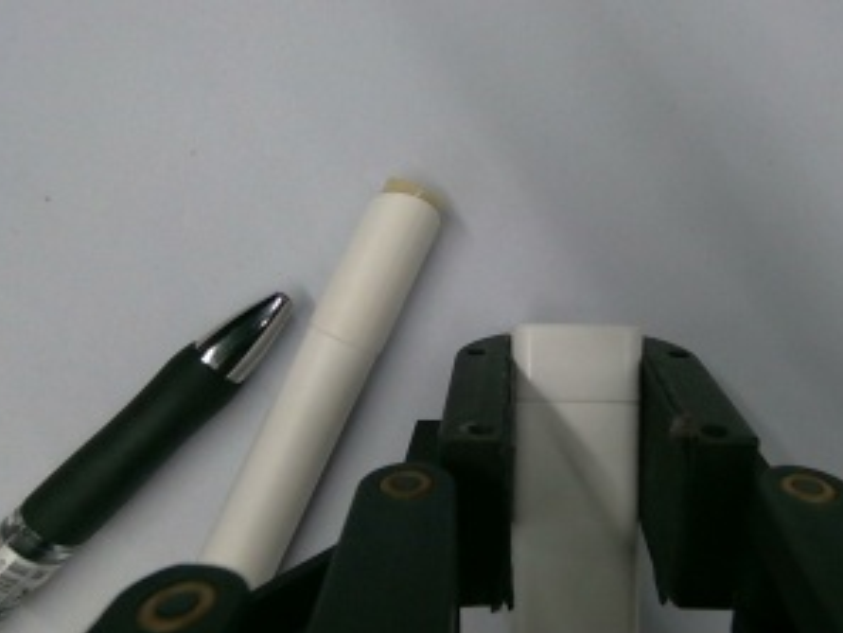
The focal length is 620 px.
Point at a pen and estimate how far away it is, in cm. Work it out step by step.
Position in the image: (123, 455)
Endpoints: (70, 458), (117, 507)
Apparent size = √((117 - 70)² + (507 - 458)²) = 68 px
True size ≈ 1.1 cm
Depth = focal length · true size / apparent size = 620 · 1.1 / 68 = 10.0 cm
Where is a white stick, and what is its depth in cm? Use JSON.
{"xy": [327, 384], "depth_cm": 10.3}
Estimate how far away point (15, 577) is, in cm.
10.1
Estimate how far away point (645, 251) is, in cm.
11.3
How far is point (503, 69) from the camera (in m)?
0.12
